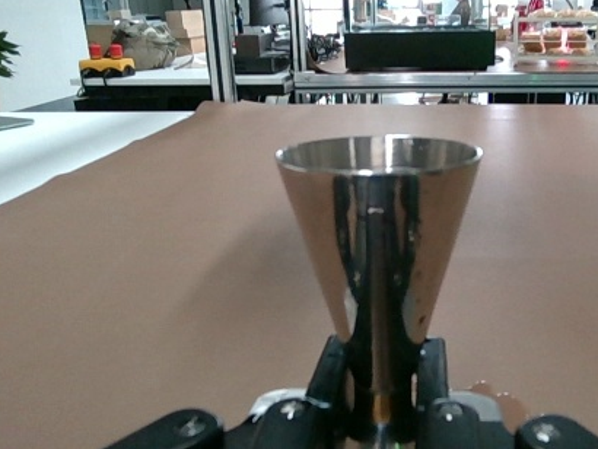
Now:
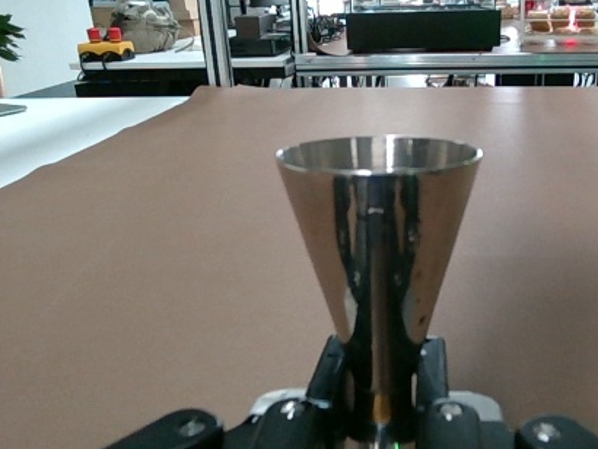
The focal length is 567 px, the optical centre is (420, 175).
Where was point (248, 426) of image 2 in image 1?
on the gripper
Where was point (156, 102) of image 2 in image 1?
[163, 116]
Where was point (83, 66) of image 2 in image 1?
[84, 82]
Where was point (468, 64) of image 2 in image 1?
[463, 83]
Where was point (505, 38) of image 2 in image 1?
[499, 58]
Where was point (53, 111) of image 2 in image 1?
[61, 124]
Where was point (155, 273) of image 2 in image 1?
[177, 273]
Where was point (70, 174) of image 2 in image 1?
[84, 183]
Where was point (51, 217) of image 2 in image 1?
[71, 223]
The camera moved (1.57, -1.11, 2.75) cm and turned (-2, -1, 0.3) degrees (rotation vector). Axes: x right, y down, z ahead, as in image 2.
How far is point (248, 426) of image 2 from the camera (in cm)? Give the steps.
Match in image 1: it moves with the camera, so can't triangulate
Estimated depth ≈ 11.3 cm
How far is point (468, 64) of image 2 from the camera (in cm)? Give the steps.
Match in image 1: (463, 83)
Lens distortion: small
Without the rotation = (463, 83) rotated by (2, 1, -0.3) degrees = (473, 62)
Disparity in x = 473 − 468 = 5 px, too small to triangulate
Estimated depth ≈ 172.6 cm
